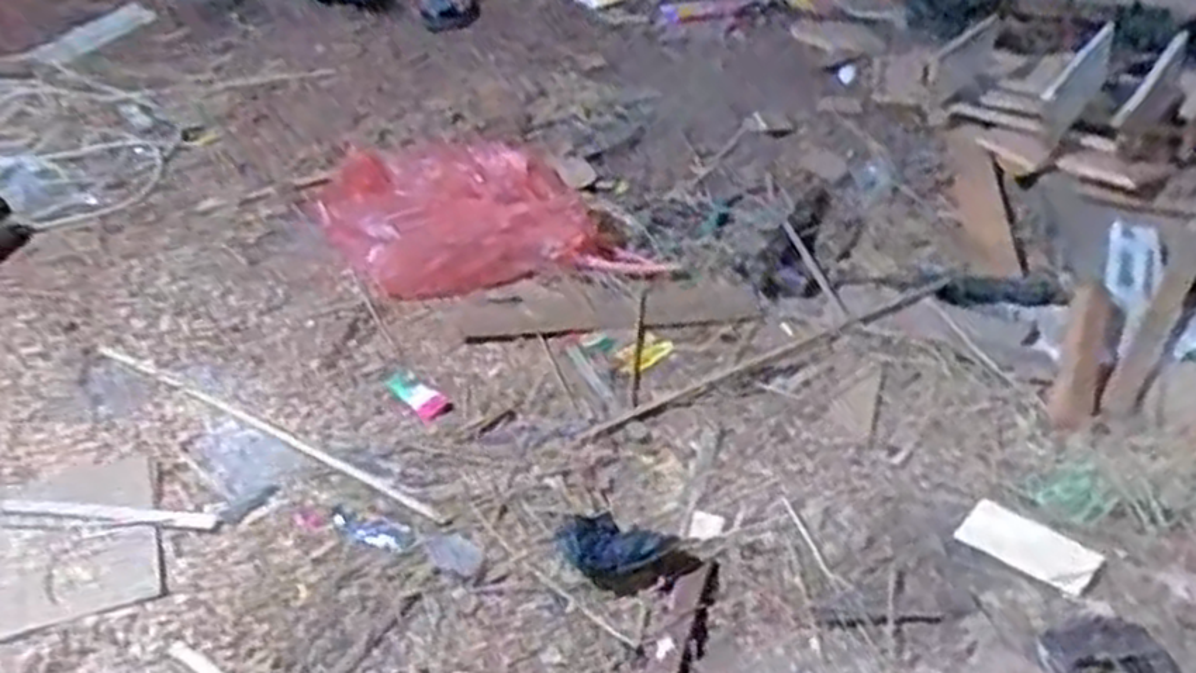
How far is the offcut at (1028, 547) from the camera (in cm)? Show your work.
Endpoints: (967, 515), (1092, 579)
Real span ~ 13.7 cm
Span in the image = sqrt((1092 - 967)**2 + (579 - 515)**2) = 140 px
Focal length ~ 1080 px
Depth = focal length * real span / span in the image = 1080 * 13.7 / 140 = 105.7 cm
